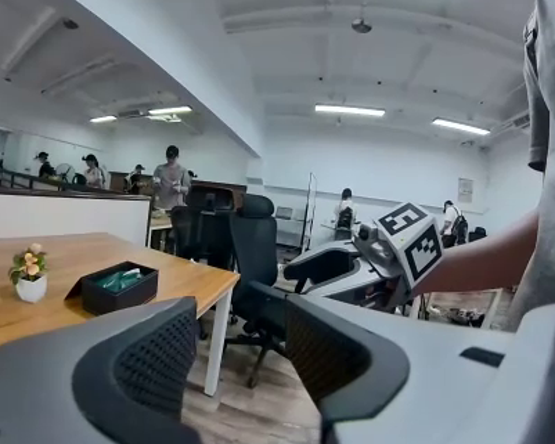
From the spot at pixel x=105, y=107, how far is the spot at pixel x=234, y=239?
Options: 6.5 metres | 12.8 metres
6.5 metres
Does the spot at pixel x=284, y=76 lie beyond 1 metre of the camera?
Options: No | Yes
Yes
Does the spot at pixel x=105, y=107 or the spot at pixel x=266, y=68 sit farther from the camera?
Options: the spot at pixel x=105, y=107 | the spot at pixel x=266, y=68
the spot at pixel x=105, y=107
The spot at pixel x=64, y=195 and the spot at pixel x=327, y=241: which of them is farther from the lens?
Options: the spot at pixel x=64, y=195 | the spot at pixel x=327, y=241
the spot at pixel x=327, y=241
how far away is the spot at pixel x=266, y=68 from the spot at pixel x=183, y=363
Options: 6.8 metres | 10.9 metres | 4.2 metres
4.2 metres
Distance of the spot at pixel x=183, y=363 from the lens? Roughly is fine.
0.1 metres.
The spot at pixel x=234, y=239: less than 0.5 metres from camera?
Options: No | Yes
No
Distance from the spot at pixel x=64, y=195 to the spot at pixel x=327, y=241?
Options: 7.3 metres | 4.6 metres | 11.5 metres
4.6 metres
